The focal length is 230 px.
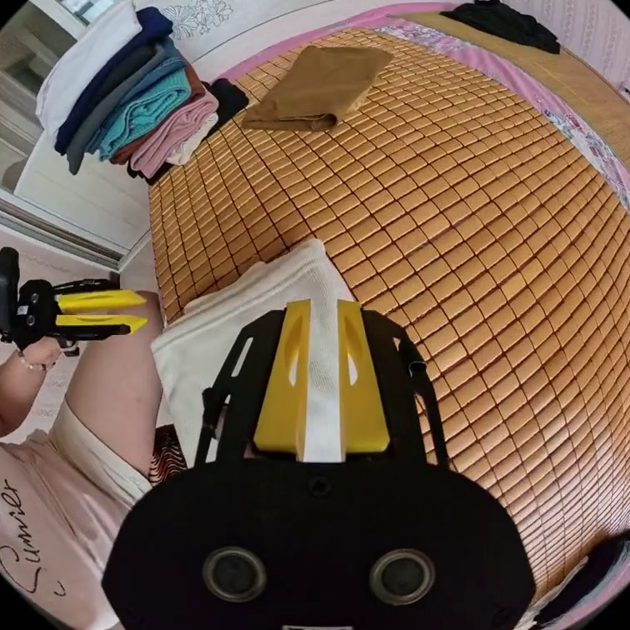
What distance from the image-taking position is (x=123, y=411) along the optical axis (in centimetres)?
34.5

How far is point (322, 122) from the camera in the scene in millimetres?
309

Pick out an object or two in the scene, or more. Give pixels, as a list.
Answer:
- dark garment (503, 20)

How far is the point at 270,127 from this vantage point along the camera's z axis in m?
0.343

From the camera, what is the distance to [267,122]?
1.124ft

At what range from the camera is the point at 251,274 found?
29.3 centimetres

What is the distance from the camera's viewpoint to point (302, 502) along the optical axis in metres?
0.043

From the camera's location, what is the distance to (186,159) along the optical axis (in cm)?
40.0

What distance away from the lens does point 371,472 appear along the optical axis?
0.048m
